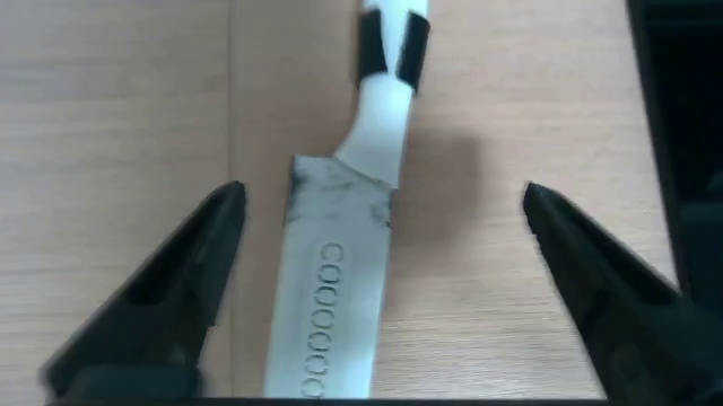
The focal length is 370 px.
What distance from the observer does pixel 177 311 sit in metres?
0.073

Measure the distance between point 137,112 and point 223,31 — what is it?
0.207ft

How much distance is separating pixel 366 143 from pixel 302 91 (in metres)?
0.051

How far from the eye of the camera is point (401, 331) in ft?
0.561

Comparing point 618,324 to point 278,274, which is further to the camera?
point 278,274

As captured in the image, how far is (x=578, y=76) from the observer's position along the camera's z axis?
185 mm

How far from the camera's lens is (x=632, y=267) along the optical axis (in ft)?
0.268

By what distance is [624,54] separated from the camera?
0.185 metres

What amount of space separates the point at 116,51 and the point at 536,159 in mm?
226

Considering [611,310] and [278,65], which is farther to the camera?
[278,65]

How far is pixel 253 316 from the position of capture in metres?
0.172

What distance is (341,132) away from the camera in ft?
0.627

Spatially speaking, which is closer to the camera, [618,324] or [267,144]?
[618,324]

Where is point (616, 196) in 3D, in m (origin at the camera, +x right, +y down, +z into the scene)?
(0.125, -0.003, 0.178)

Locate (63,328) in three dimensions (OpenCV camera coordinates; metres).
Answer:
(-0.135, 0.058, 0.168)

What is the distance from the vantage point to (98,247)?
0.176 metres

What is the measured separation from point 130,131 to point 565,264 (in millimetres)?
201

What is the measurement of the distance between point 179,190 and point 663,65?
0.246 metres

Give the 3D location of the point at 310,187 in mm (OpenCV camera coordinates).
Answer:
(-22, -6, 165)

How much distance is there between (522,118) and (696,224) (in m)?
0.091

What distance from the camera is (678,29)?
178mm
